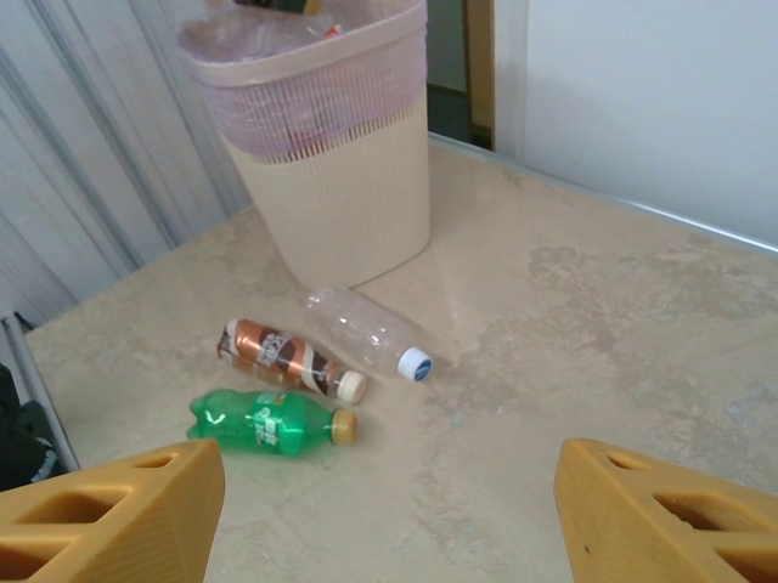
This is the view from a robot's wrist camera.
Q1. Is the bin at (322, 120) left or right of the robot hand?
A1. Left

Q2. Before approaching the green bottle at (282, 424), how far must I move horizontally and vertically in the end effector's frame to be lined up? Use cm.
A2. 10 cm to the left, 23 cm down

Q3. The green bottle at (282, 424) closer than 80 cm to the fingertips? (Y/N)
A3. Y

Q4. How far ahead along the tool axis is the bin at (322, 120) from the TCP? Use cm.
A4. 41 cm

